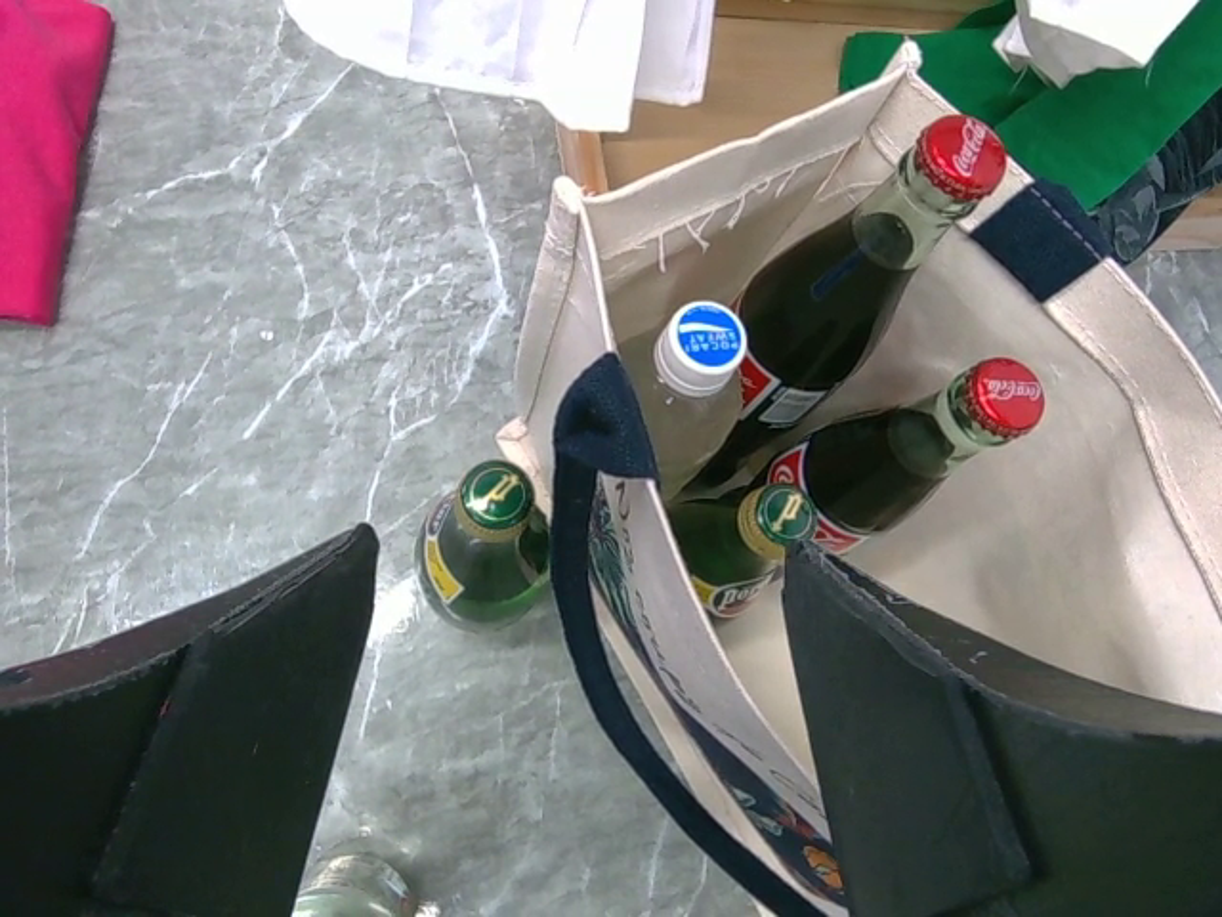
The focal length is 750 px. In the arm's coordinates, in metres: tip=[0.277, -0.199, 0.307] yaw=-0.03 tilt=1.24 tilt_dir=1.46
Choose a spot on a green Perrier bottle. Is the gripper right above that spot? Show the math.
Green Perrier bottle: pixel (482, 549)
Where the gripper would land: (478, 666)
Error right in the picture ≈ -0.012 m
Error up in the picture ≈ 0.031 m
Picture right, in the arm's axes = (cos(yaw), sin(yaw)) = (cos(-0.03), sin(-0.03)) = (1.000, -0.030)
Picture up, in the arm's axes = (-sin(yaw), cos(yaw)) = (0.030, 1.000)
Move = error right · picture right + error up · picture up = -0.012 · (1.000, -0.030) + 0.031 · (0.030, 1.000) = (-0.011, 0.031) m
New position = tip + move = (0.277, -0.199) + (-0.011, 0.031) = (0.266, -0.168) m
Length of the move = √((-0.011)² + 0.031²) = 0.033 m
Lined up (within 0.02 m)? 0.033 ≥ 0.02, so no
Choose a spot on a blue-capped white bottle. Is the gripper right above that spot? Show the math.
Blue-capped white bottle: pixel (684, 367)
Where the gripper would land: (478, 666)
Error right in the picture ≈ 0.052 m
Error up in the picture ≈ 0.091 m
Picture right, in the arm's axes = (cos(yaw), sin(yaw)) = (cos(-0.03), sin(-0.03)) = (1.000, -0.030)
Picture up, in the arm's axes = (-sin(yaw), cos(yaw)) = (0.030, 1.000)
Move = error right · picture right + error up · picture up = 0.052 · (1.000, -0.030) + 0.091 · (0.030, 1.000) = (0.055, 0.089) m
New position = tip + move = (0.277, -0.199) + (0.055, 0.089) = (0.332, -0.110) m
Length of the move = √(0.055² + 0.089²) = 0.105 m
Lined up (within 0.02 m)? 0.105 ≥ 0.02, so no
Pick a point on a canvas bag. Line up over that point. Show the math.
Canvas bag: pixel (1066, 545)
Where the gripper would land: (478, 666)
Error right in the picture ≈ 0.229 m
Error up in the picture ≈ 0.041 m
Picture right, in the arm's axes = (cos(yaw), sin(yaw)) = (cos(-0.03), sin(-0.03)) = (1.000, -0.030)
Picture up, in the arm's axes = (-sin(yaw), cos(yaw)) = (0.030, 1.000)
Move = error right · picture right + error up · picture up = 0.229 · (1.000, -0.030) + 0.041 · (0.030, 1.000) = (0.230, 0.034) m
New position = tip + move = (0.277, -0.199) + (0.230, 0.034) = (0.507, -0.165) m
Length of the move = √(0.230² + 0.034²) = 0.232 m
Lined up before the move (within 0.02 m)? 0.232 ≥ 0.02, so no
